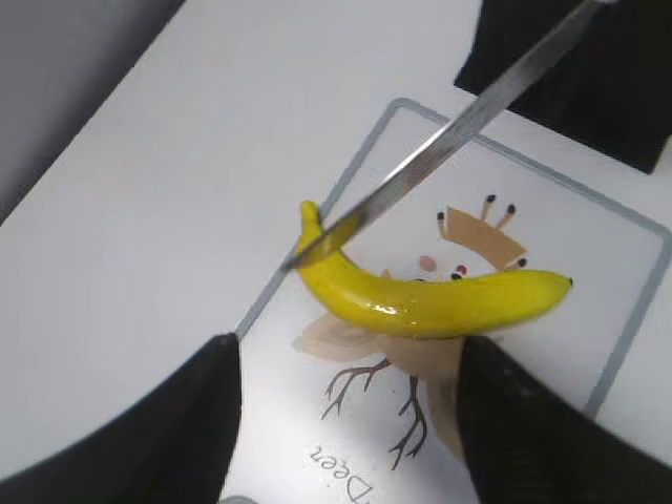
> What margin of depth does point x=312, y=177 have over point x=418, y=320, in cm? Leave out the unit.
7.6
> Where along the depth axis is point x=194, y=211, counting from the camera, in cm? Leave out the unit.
38.8
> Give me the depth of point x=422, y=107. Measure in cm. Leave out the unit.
39.1
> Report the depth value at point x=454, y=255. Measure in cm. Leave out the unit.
35.7
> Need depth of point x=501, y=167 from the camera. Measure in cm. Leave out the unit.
37.5
